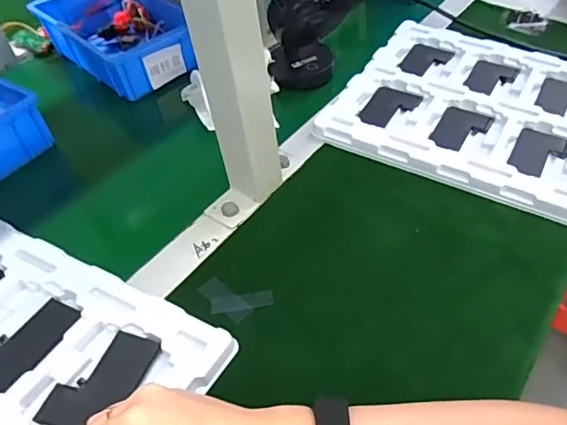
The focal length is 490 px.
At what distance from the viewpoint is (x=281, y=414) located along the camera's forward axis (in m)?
0.305

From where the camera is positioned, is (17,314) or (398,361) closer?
(398,361)

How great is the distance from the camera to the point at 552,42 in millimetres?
680

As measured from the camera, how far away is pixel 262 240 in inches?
18.66

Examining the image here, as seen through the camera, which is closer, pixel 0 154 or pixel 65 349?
pixel 65 349

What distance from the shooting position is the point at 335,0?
0.589m

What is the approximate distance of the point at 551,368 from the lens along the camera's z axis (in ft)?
3.705

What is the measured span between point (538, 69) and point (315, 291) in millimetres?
434

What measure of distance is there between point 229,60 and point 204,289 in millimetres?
193

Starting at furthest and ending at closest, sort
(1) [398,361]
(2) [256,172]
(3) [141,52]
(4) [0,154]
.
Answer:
(3) [141,52] → (4) [0,154] → (2) [256,172] → (1) [398,361]

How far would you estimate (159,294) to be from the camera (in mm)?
437

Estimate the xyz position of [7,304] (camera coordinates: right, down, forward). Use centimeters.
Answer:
(-22.5, 7.9, 45.0)

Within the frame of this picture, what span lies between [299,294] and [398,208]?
0.144 meters

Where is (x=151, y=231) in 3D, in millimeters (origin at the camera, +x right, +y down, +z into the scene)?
(-260, 43, 1061)

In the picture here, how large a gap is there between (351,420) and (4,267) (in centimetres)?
34.3

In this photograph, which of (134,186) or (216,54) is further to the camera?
(134,186)

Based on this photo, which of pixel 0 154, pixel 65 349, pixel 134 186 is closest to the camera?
pixel 65 349

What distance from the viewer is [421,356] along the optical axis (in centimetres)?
37.0

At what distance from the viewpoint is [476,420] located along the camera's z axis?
286mm

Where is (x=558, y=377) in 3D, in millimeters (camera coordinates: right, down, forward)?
(702, 422, 1121)

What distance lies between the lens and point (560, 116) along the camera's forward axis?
53.4 centimetres

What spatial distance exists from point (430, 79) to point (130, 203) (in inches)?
25.65

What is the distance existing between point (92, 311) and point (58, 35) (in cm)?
41.8
